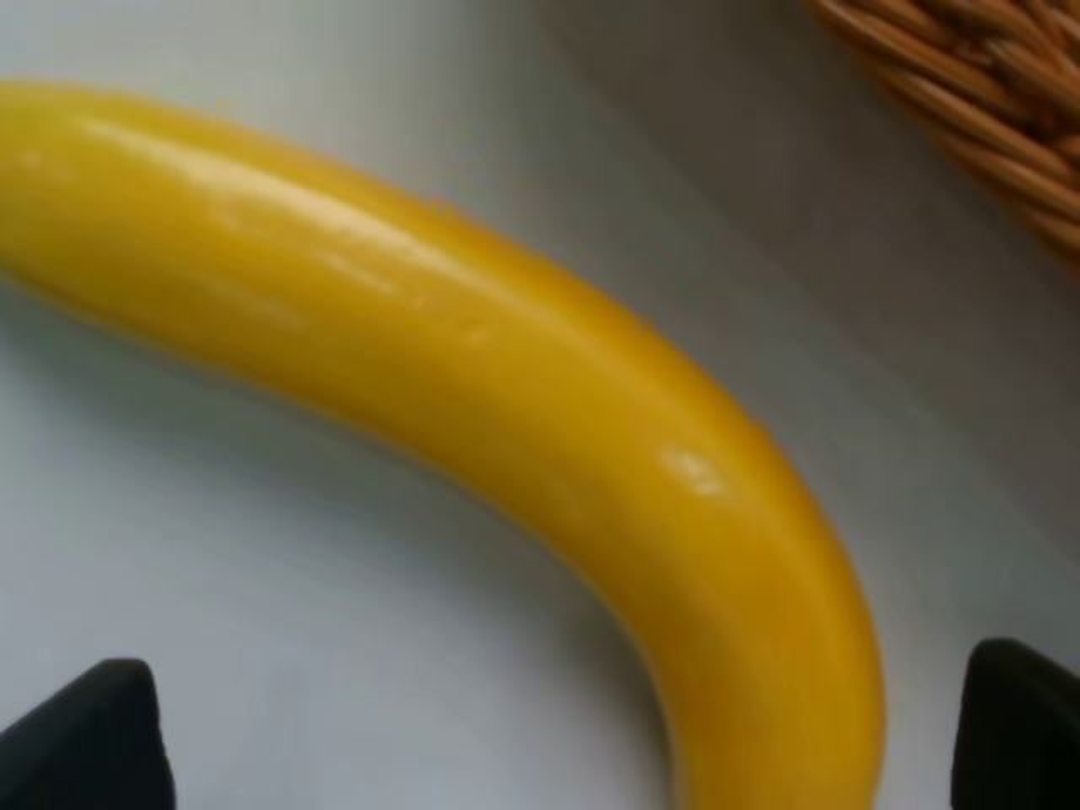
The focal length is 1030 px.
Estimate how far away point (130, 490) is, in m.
0.194
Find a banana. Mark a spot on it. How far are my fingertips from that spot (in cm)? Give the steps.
Where the fingertips would meet: pixel (564, 662), depth ≈ 12.0 cm
Banana: pixel (507, 387), depth ≈ 16.1 cm
Ahead = object depth − fingertip depth = 16.1 − 12.0 = 4.1 cm
Right of the fingertips ≈ -0.8 cm
Down from the fingertips ≈ -3.3 cm
Total distance = √(ahead² + right² + down²) = √(4.1² + (-0.8)² + (-3.3)²) = 5.3 cm
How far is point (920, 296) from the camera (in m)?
0.205
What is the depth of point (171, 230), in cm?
15.5
